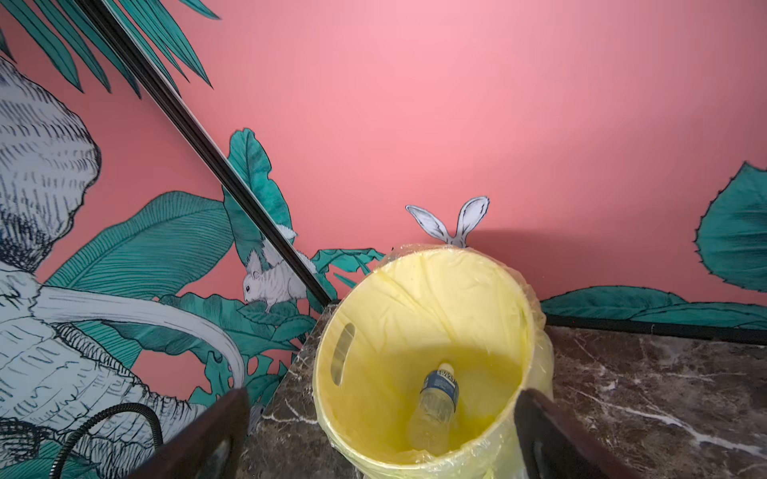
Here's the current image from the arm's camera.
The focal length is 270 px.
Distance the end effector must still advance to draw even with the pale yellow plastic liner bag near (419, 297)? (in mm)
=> approximately 286 mm
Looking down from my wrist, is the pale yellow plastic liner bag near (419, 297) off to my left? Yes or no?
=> no
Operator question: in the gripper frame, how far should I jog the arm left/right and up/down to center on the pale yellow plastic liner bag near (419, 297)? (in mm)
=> 60 mm to the right; 171 mm down
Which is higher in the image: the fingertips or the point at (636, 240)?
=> the point at (636, 240)
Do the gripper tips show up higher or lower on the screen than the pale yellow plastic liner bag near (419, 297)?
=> lower
